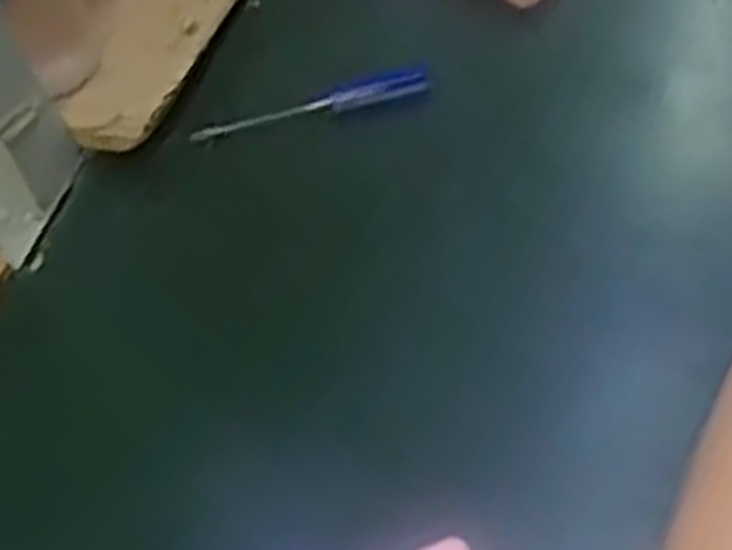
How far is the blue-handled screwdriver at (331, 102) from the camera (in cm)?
56.1
